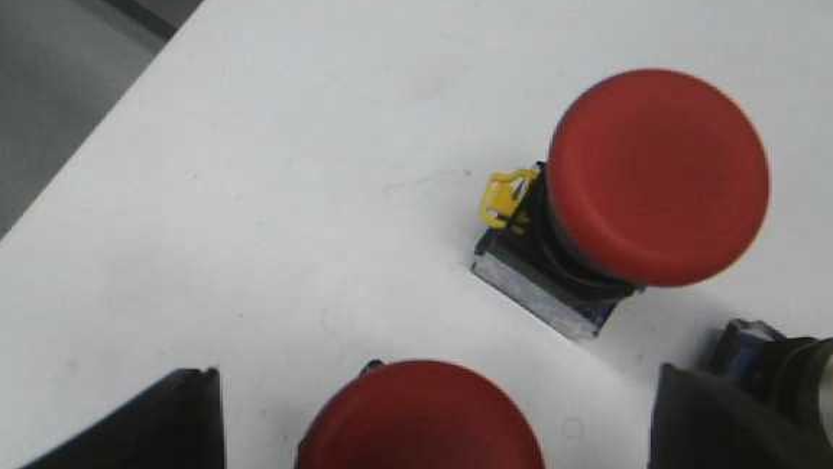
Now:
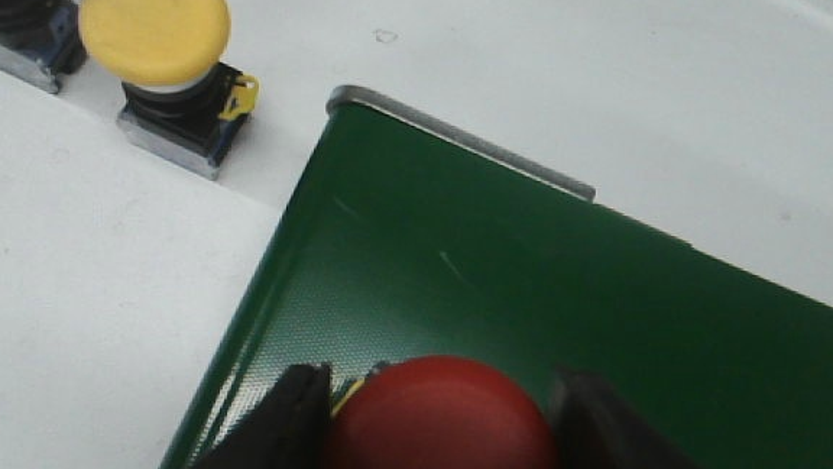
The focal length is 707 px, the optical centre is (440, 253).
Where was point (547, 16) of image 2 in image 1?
out of view
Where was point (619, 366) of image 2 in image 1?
out of view
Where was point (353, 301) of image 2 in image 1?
out of view
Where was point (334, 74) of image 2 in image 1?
out of view
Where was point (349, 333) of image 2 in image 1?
out of view
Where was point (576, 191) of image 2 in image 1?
out of view
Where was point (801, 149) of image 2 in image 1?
out of view
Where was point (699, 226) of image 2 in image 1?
out of view
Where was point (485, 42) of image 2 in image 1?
out of view
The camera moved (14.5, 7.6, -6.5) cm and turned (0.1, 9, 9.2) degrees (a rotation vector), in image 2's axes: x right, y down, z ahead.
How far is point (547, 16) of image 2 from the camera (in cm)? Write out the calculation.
Same point in image 1: out of view, so can't triangulate
Estimated depth ≈ 30.3 cm
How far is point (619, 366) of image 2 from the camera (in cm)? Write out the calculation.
Same point in image 1: out of view, so can't triangulate
Estimated depth ≈ 19.4 cm
